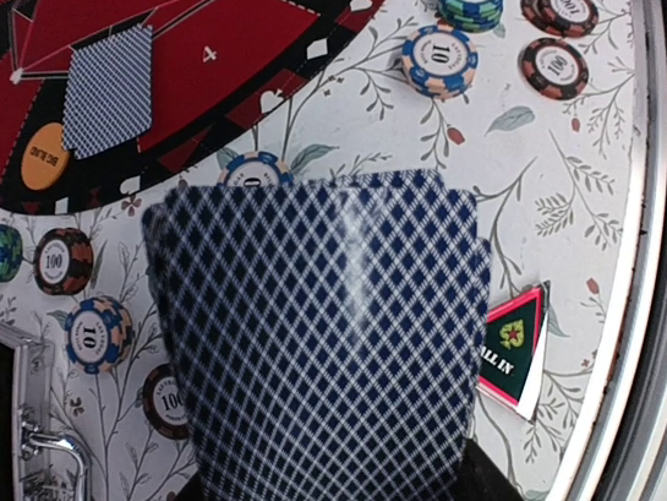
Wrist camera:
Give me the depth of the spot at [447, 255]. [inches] I'd estimate 2.5in.
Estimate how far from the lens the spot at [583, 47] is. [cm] About 19.9cm.
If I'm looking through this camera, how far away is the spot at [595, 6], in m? That's 0.192m.
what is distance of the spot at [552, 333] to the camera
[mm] About 180mm from the camera.
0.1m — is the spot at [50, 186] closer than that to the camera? nope
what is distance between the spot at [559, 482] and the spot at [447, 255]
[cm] ~18.3cm
